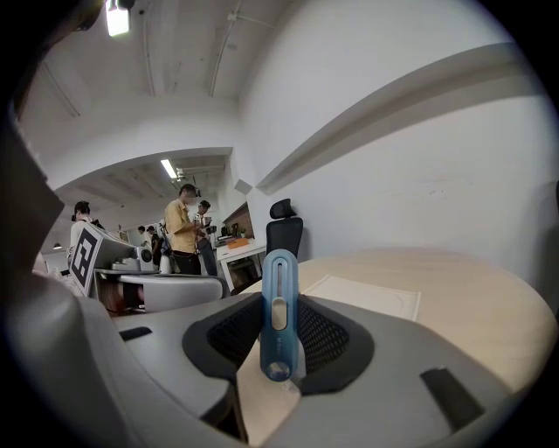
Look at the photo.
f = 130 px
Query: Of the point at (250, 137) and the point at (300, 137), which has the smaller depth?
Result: point at (300, 137)
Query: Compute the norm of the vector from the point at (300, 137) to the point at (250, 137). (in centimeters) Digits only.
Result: 99.3
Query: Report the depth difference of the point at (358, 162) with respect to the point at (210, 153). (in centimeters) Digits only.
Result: -90.4
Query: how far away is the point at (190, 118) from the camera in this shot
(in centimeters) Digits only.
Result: 126.5
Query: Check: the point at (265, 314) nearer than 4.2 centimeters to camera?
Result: no
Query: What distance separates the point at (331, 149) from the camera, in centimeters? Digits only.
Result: 78.0
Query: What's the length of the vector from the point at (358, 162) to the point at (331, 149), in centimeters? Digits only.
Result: 22.2
